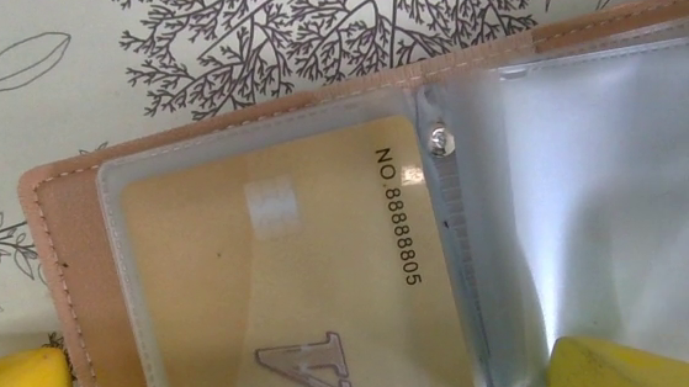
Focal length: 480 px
offset fingertips→the tan credit card at (296, 286), gripper frame, all three axes
Roughly is fine. Spell it out.
Left: two millimetres, then up: nineteen millimetres, then forward: one millimetre.
